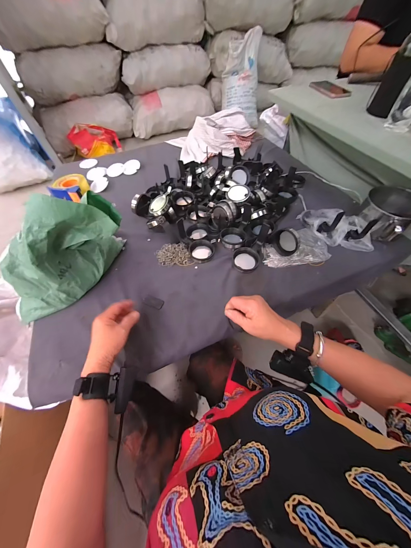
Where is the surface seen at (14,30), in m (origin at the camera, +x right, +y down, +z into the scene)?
(-1.347, -1.713, 1.382)

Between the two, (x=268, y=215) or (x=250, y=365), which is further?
(x=250, y=365)

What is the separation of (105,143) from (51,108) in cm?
57.6

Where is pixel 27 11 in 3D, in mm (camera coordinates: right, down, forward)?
(-1215, -1791, 1338)

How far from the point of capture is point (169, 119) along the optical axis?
194.5 cm

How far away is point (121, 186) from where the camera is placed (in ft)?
2.522

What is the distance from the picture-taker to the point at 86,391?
298 millimetres

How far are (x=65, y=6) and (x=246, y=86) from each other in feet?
4.721

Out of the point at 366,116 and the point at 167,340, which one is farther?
the point at 366,116

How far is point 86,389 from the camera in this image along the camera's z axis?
29.9cm

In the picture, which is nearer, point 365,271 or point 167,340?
point 167,340

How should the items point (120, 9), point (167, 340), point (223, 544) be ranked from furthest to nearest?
point (120, 9) → point (167, 340) → point (223, 544)

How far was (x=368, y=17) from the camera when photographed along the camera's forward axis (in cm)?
76.8

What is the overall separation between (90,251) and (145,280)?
0.154m

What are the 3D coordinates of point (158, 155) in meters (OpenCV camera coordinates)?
(-0.210, -0.534, 0.882)

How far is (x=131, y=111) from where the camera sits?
77.12 inches

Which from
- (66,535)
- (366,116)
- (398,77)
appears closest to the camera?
(66,535)

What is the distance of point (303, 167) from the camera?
802mm

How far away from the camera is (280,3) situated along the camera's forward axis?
1.585m

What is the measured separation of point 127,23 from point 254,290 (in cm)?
243.6

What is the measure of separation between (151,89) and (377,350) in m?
2.617

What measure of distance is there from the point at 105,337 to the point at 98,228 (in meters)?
0.230

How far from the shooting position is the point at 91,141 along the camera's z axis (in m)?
1.808
